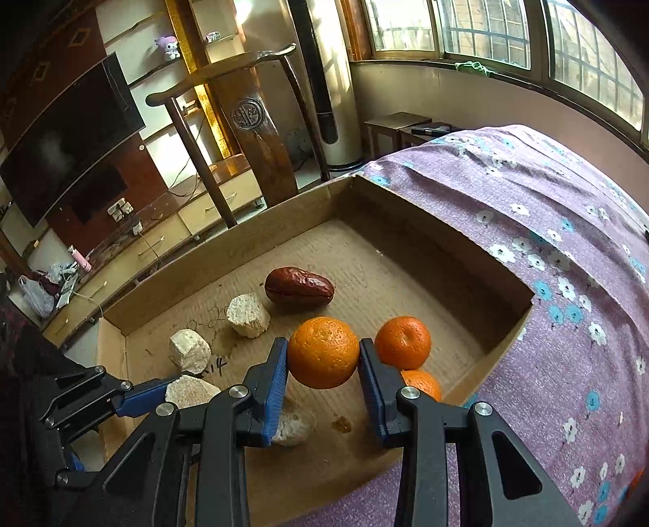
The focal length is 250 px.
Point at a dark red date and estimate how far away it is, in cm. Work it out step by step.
Position in the image: (300, 284)
Opposite edges: (264, 284), (334, 288)
Size in pixels = √((334 − 264)² + (288 − 284)²) = 70 px
True size ≈ 5.0 cm
Depth = focal length × true size / size in pixels = 250 × 5.0 / 70 = 17.9 cm
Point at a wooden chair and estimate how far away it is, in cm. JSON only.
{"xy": [259, 145], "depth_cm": 62.5}
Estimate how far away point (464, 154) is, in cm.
29.2
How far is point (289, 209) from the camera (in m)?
0.23
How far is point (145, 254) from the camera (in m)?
1.36
